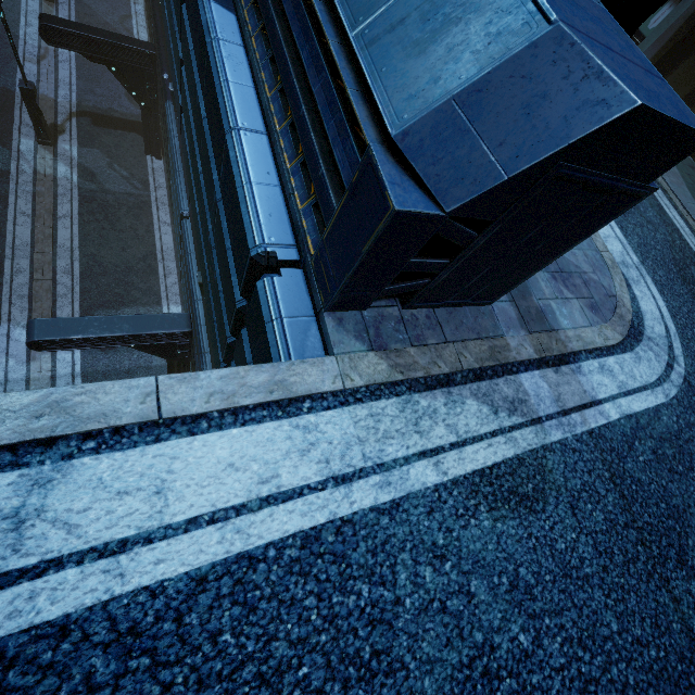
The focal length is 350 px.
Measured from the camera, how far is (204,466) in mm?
2092

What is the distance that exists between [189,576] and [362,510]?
1072mm

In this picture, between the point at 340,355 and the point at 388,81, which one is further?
the point at 340,355

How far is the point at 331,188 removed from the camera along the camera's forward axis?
2648mm

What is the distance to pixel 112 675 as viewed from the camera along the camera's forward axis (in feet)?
5.23

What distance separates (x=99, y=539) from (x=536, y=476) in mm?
3240

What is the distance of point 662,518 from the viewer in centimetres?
353

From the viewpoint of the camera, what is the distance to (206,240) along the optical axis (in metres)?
5.61

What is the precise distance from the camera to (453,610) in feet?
7.63

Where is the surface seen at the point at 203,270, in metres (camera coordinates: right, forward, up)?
(-2.63, 6.35, 1.40)

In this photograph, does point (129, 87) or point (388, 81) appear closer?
point (388, 81)

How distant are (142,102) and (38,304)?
31.9 ft

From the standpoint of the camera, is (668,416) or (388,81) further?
(668,416)

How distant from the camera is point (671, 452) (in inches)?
160

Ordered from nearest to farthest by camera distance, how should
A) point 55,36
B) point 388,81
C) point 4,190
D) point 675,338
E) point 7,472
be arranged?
point 7,472
point 388,81
point 675,338
point 55,36
point 4,190

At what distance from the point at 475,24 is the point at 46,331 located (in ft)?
33.5

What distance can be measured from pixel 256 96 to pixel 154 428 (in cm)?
384

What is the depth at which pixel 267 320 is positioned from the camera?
2.92 meters

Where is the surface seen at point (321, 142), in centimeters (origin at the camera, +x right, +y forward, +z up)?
(-21, 283, 167)

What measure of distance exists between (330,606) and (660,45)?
1635 cm

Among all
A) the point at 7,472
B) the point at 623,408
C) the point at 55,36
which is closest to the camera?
the point at 7,472

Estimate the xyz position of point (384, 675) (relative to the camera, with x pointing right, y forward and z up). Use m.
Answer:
(0.22, 2.02, -1.91)

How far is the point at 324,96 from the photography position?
2.64 metres
